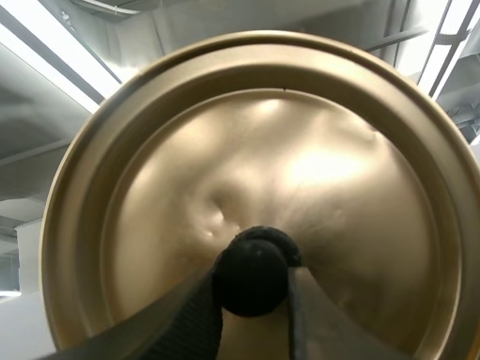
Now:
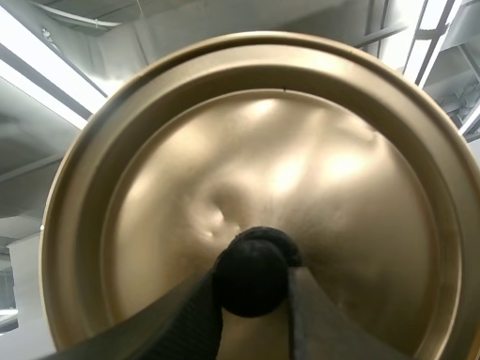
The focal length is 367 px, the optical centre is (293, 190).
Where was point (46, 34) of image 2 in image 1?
[65, 17]
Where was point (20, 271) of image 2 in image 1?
[26, 253]
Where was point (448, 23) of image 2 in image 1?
[469, 29]
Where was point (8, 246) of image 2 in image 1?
[16, 228]
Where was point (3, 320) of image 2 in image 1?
[6, 302]
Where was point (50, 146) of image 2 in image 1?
[62, 129]
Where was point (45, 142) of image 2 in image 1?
[58, 125]
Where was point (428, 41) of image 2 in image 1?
[448, 47]
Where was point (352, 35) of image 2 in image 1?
[371, 36]
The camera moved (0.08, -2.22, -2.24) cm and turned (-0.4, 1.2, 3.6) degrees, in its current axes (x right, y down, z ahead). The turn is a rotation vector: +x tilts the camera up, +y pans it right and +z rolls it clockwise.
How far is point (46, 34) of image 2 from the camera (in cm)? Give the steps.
Same point in image 1: (65, 17)
Lens distortion: small
With the camera's turn undone = (65, 17) rotated by (0.4, -1.2, -3.6) degrees = (43, 27)
Disparity in y = 27 - 34 = -7 px, too small to triangulate
Depth by eye ~ 174.8 cm
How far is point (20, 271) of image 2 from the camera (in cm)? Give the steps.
Same point in image 1: (26, 253)
Lens distortion: small
With the camera's turn undone = (26, 253) rotated by (0.4, -1.2, -3.6) degrees = (19, 268)
Disparity in y = 268 - 271 = -3 px, too small to triangulate
Depth by eye ~ 375.8 cm
